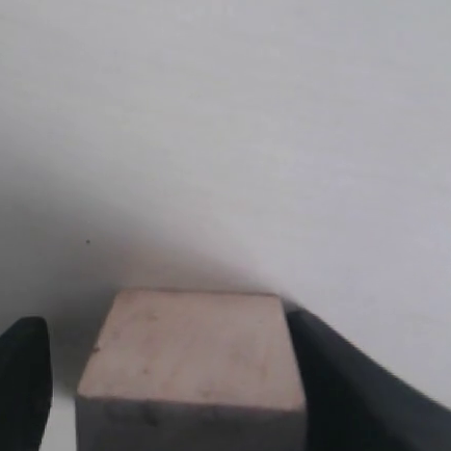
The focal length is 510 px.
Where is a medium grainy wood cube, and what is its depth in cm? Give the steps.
Pixel: (191, 394)
Edge pixels: (80, 385), (300, 385)
Apparent span = 300 - 80 = 220 px
True span ~ 3.8 cm
Depth = focal length * true span / apparent span = 510 * 3.8 / 220 = 8.8 cm
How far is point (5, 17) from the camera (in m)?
0.109
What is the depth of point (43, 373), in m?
0.112
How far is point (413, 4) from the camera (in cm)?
10.1
